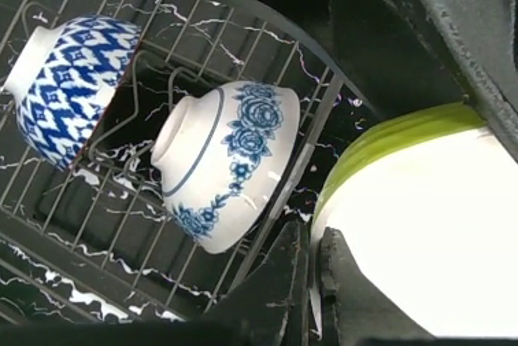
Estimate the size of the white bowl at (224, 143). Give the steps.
Physical span ≈ 9.6 cm
Edge pixels: (182, 226), (259, 84)
Span in pixels = √((259 − 182)² + (226 − 84)²) = 162 px
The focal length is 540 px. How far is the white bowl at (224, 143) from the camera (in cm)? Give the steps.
Depth = focal length × physical span ÷ span in pixels = 540 × 9.6 ÷ 162 = 32.0 cm
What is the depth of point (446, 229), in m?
0.157
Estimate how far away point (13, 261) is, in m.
0.437
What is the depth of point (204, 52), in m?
0.432
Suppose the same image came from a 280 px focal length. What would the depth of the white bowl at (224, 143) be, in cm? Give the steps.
Depth = focal length × physical span ÷ span in pixels = 280 × 9.6 ÷ 162 = 16.6 cm
